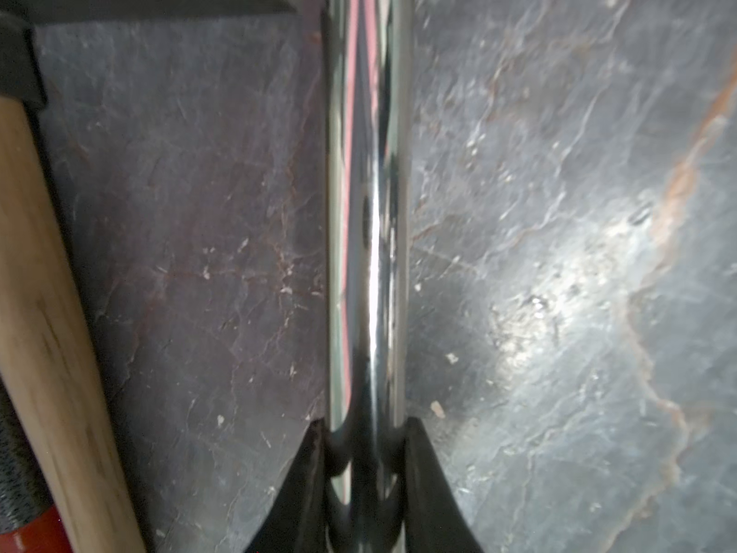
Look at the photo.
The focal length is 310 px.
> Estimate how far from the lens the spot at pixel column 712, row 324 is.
Depth: 9.2 cm.
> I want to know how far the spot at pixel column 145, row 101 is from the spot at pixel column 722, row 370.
Around 20.3 cm.
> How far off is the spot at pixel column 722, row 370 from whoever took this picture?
It's 9.4 cm away.
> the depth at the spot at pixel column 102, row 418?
Roughly 12.5 cm.
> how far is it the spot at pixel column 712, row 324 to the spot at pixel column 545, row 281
It comes to 4.8 cm.
